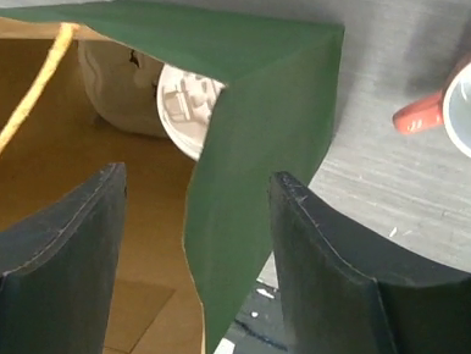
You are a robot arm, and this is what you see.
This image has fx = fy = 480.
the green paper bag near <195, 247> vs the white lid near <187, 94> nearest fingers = green paper bag
